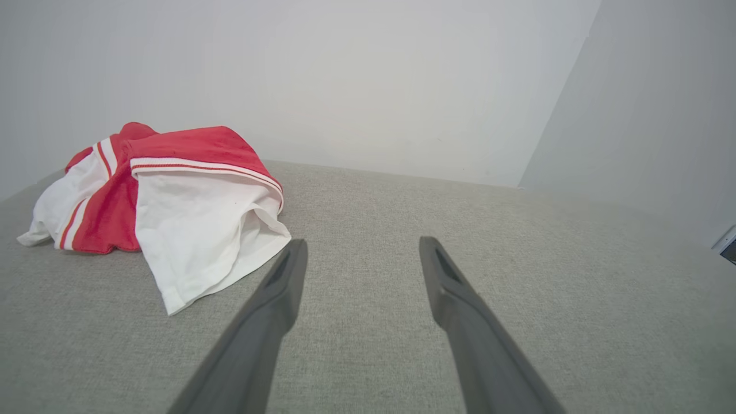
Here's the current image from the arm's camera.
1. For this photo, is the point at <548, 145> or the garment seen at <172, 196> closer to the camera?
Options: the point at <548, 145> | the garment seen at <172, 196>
the garment seen at <172, 196>
